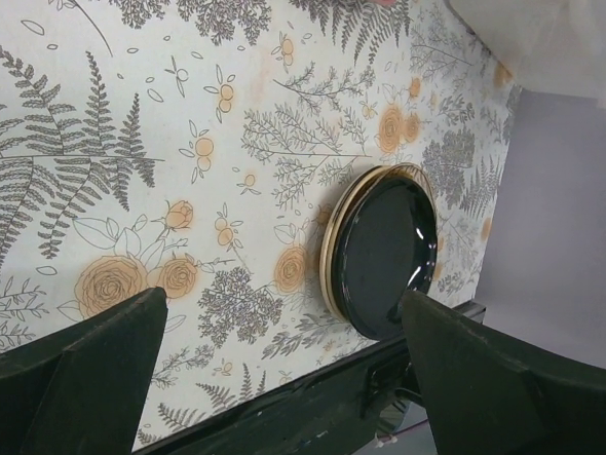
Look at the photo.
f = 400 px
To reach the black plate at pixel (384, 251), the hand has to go right.
